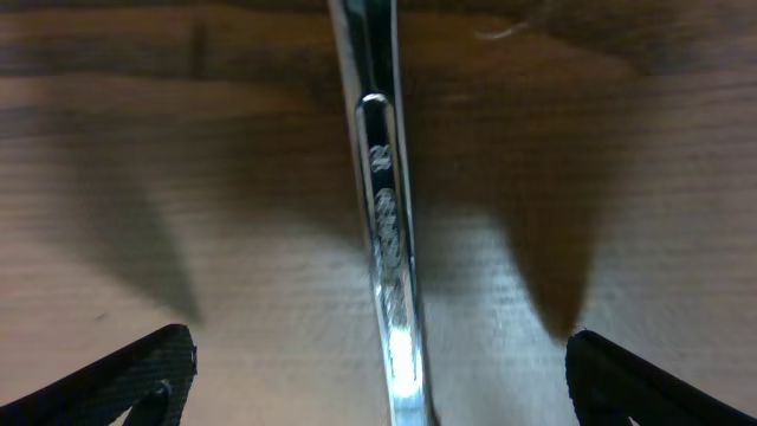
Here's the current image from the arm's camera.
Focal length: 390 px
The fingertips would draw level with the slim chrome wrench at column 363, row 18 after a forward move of 0.2 in.
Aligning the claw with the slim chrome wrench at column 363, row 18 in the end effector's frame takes 0.1 in to the left and 2.9 in up.
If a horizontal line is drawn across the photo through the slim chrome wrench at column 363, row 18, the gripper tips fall below it.
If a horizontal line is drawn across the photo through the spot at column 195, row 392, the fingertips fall above it.
